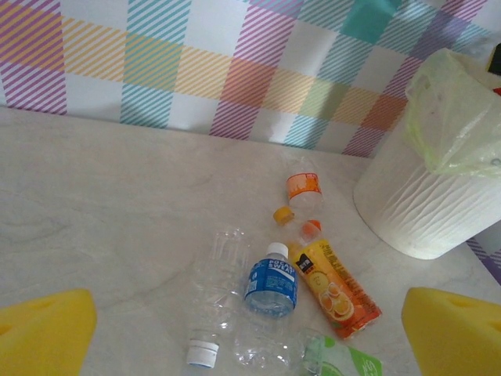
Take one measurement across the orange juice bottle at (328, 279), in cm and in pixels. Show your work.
Real size ≈ 20.0 cm
Opposite edges: (279, 209), (362, 328)
Size in the image = sqrt((362 - 279)^2 + (328 - 209)^2) = 145 px
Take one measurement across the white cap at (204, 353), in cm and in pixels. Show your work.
Real size ≈ 2.9 cm
Opposite edges: (188, 351), (216, 356)
Size in the image = sqrt((216 - 188)^2 + (356 - 351)^2) = 28 px
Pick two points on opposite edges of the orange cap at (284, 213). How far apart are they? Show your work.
Real size ≈ 3.0 cm
Opposite edges: (275, 221), (290, 210)
Size in the image = sqrt((290 - 275)^2 + (221 - 210)^2) = 19 px
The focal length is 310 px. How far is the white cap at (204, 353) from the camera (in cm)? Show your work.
Depth = focal length * real size / size in the image = 310 * 2.9 / 28 = 32.1 cm
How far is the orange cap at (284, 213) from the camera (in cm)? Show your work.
Depth = focal length * real size / size in the image = 310 * 3.0 / 19 = 48.9 cm
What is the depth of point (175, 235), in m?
0.439
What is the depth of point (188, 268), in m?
0.410
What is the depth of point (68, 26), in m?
0.445
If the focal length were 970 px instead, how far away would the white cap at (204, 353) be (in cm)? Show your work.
Depth = focal length * real size / size in the image = 970 * 2.9 / 28 = 100.5 cm
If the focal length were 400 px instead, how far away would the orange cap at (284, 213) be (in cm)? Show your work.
Depth = focal length * real size / size in the image = 400 * 3.0 / 19 = 63.2 cm
